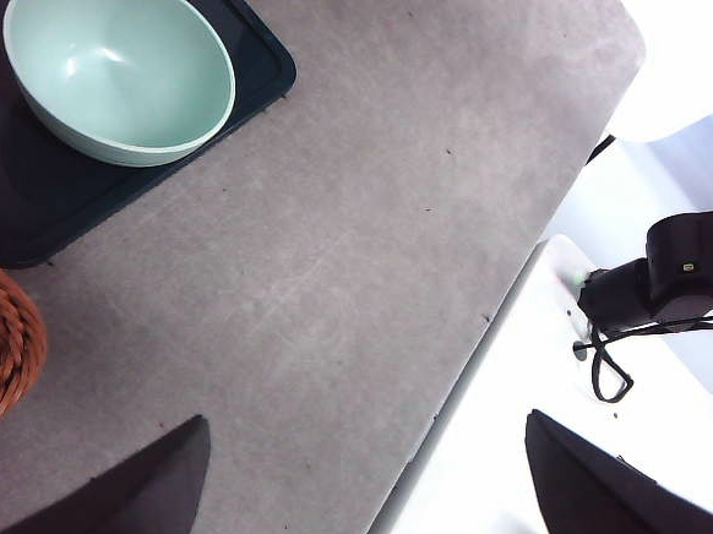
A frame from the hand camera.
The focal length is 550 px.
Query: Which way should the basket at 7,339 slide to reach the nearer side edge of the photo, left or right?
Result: left
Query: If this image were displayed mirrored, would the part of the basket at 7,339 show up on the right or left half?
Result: right
